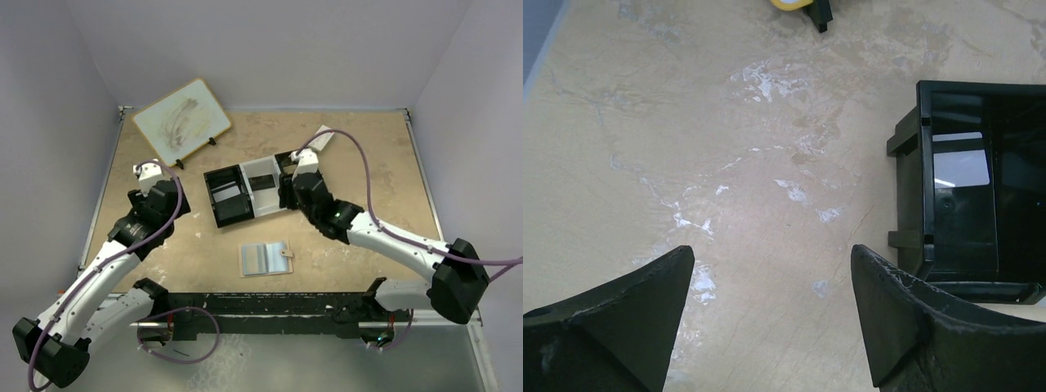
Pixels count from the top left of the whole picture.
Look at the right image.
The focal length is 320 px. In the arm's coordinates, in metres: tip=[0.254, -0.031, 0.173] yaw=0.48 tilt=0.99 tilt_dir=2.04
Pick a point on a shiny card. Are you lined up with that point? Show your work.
Shiny card: pixel (960, 170)
Where the gripper would land if lowered vertically: (776, 251)
Gap right in the image ≈ 0.184 m
Gap up in the image ≈ 0.079 m
Image right, in the arm's axes = (cos(yaw), sin(yaw)) = (cos(0.48), sin(0.48)) = (0.887, 0.462)
Image up, in the arm's axes = (-sin(yaw), cos(yaw)) = (-0.462, 0.887)
Move = gap right * image right + gap up * image up = 0.184 * (0.887, 0.462) + 0.079 * (-0.462, 0.887) = (0.127, 0.155) m
New position = tip + move = (0.254, -0.031) + (0.127, 0.155) = (0.381, 0.124) m
Length of the move = sqrt(0.127^2 + 0.155^2) = 0.200 m
Lined up (within 0.02 m)? 0.200 >= 0.02, so no
